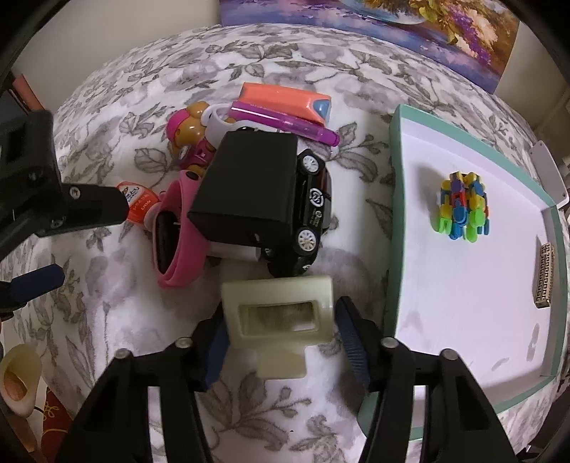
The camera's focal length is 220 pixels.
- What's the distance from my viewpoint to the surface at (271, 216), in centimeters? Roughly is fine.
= 8
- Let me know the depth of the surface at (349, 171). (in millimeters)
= 145
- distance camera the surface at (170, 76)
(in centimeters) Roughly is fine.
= 19
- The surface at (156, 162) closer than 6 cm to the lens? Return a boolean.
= false
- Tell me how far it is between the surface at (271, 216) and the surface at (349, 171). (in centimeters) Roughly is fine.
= 9
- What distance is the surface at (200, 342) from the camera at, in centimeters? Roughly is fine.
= 7
